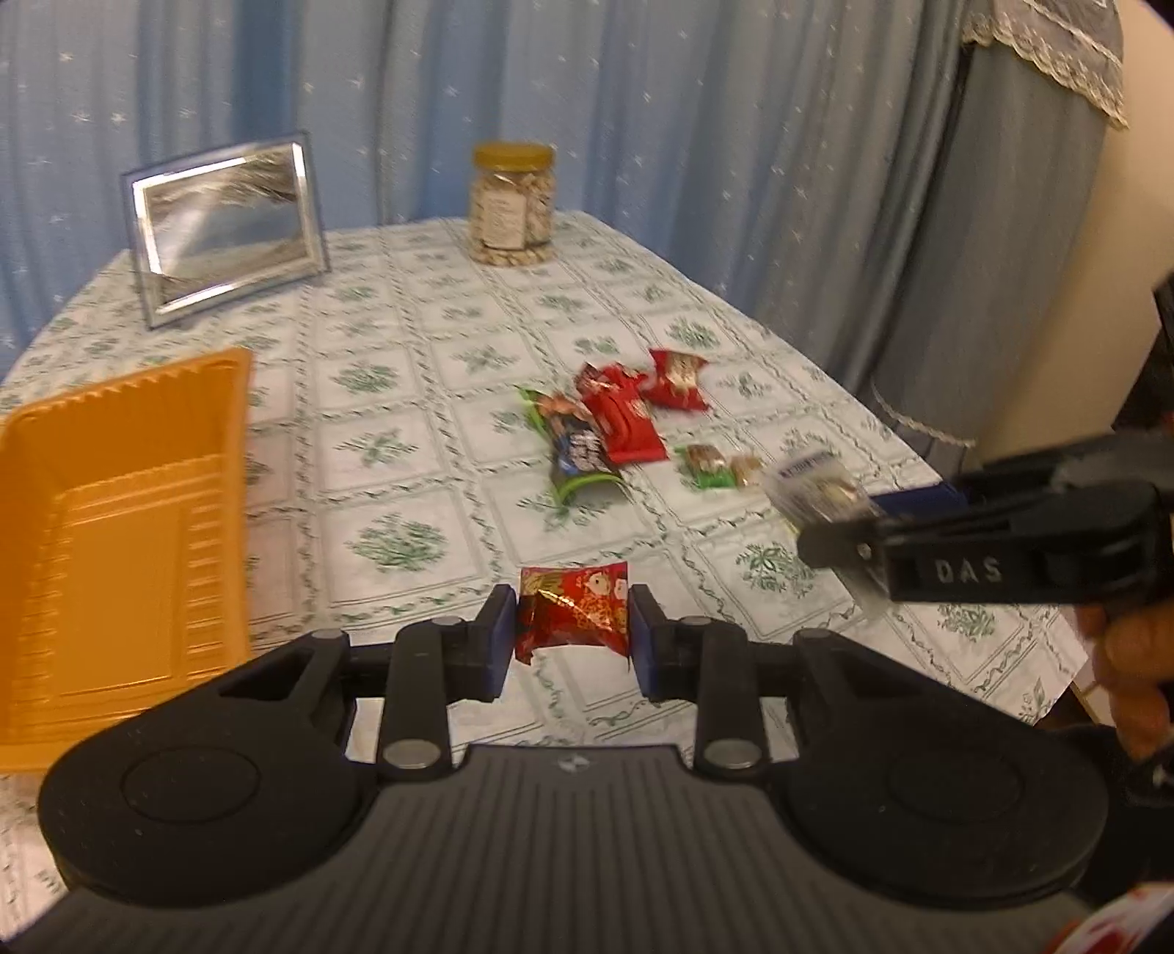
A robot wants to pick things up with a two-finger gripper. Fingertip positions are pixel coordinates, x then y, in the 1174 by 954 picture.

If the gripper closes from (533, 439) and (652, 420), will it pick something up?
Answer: Yes

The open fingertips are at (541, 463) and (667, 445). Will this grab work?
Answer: Yes

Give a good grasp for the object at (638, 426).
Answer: [[538, 445], [662, 431]]

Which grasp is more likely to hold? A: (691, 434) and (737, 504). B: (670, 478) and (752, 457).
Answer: A

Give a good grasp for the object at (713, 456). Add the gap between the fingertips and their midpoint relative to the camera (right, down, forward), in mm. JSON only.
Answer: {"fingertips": [[663, 470], [726, 451]], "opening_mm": 56, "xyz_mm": [83, -3, 366]}

